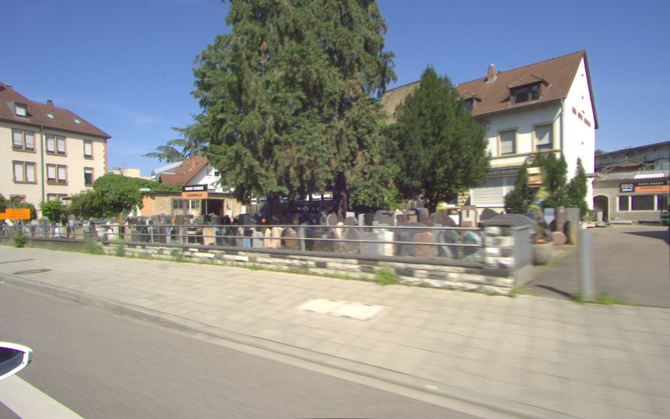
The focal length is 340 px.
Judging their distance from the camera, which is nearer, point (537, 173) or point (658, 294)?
point (658, 294)

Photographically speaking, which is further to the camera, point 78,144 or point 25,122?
point 78,144

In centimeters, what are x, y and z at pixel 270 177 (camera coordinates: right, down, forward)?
(-239, -134, 1252)

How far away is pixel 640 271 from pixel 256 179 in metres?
11.0

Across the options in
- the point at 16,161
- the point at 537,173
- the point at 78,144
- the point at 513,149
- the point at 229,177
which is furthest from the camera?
the point at 78,144

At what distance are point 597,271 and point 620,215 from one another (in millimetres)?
27135

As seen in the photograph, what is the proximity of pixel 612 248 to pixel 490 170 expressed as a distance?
1559cm

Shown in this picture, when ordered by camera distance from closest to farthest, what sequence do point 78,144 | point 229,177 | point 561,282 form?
point 561,282
point 229,177
point 78,144

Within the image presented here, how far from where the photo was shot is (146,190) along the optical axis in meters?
31.2

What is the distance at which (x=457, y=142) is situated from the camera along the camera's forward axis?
54.8ft

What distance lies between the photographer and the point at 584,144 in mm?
29002

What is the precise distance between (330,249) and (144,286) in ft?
14.0

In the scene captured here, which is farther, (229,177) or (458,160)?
(458,160)

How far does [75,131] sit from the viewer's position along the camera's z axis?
4207cm

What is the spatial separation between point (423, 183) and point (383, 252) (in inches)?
393

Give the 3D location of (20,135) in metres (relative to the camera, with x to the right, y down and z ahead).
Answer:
(-34.46, -8.46, 37.47)

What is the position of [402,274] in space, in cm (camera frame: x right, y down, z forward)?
(123, 104, 628)

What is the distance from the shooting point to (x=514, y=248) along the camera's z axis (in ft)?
25.9

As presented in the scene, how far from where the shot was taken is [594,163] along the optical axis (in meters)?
40.6

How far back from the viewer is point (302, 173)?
1232 centimetres

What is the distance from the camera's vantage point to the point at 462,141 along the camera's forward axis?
54.6ft

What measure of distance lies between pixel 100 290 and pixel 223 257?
9.06 ft

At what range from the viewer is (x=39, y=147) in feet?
129
